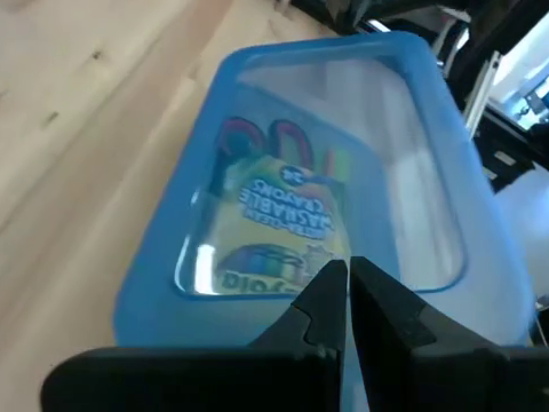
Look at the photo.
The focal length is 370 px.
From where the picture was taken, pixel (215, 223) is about 17.3 centimeters away.
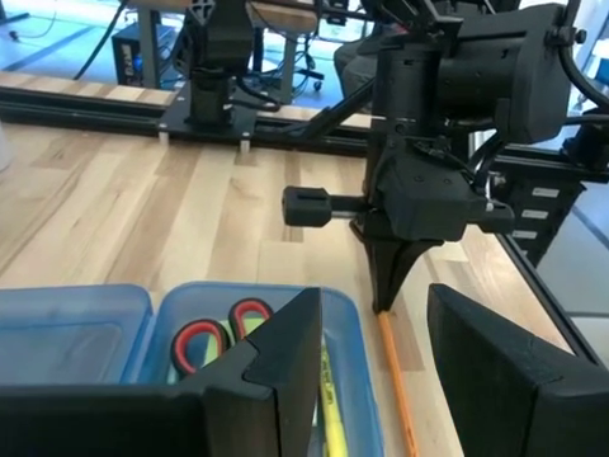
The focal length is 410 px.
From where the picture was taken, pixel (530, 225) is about 68.3 centimeters away.
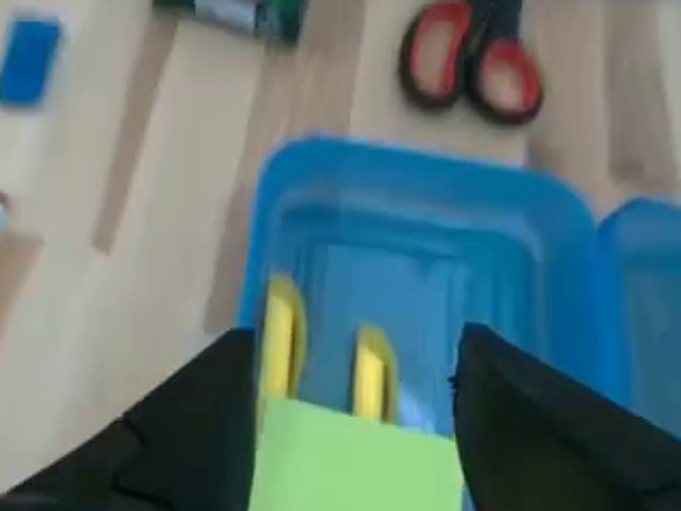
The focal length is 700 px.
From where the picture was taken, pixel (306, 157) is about 28.1 centimeters away.
